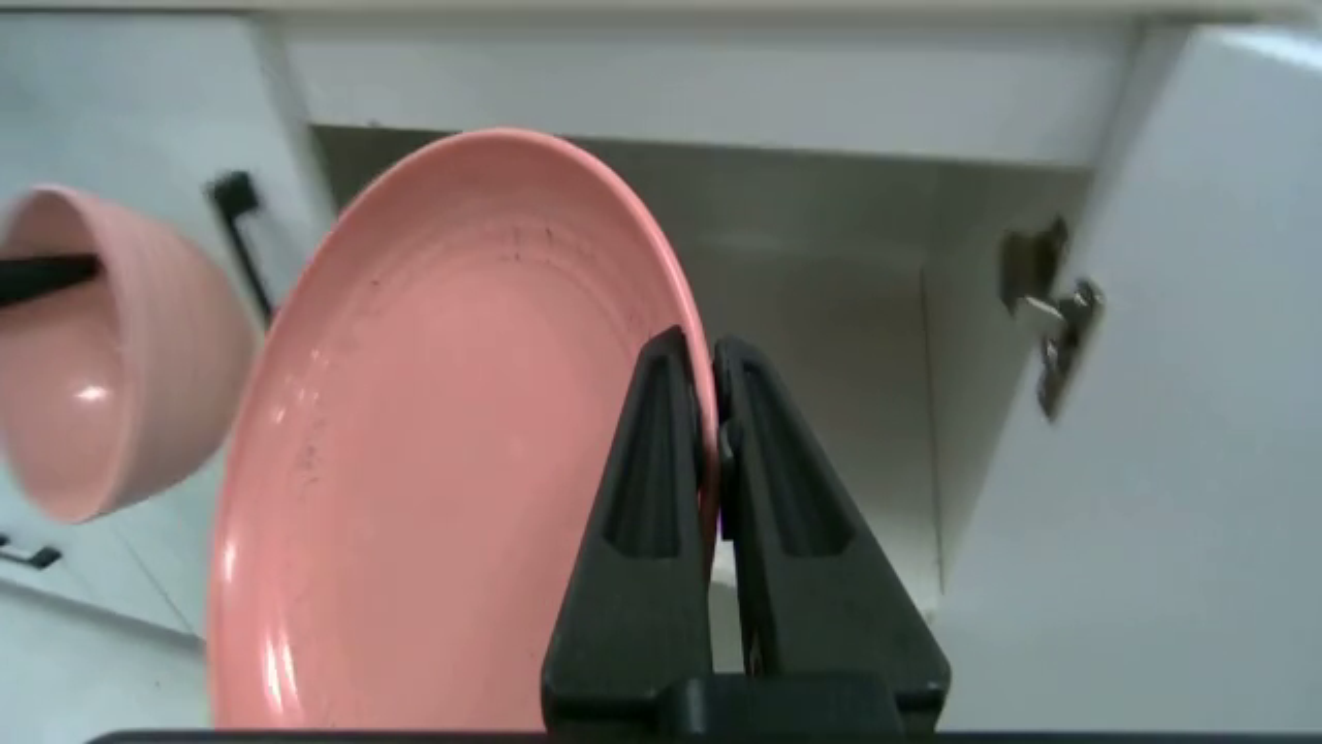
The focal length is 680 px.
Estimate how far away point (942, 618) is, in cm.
41.6
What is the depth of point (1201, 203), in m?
0.195
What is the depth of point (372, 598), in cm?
17.7
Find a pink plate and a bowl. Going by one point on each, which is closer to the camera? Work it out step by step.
Pink plate: pixel (445, 424), depth ≈ 17.7 cm
Bowl: pixel (93, 352), depth ≈ 35.6 cm
Comparison: 17.7 < 35.6
Answer: pink plate
